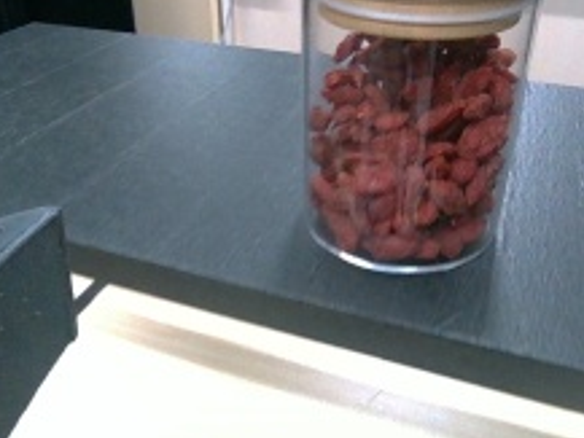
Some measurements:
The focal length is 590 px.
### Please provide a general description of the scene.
A clear glass container with a pale wooden lid, filled with dried red fruit, stands on a dark, flat surface. A pale area is visible below the front edge of that surface, and a dark angular object appears at the left edge of the view.

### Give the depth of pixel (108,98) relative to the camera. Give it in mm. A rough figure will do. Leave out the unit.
282

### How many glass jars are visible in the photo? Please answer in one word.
One

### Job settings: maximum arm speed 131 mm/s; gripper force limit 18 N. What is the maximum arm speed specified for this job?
131 mm/s

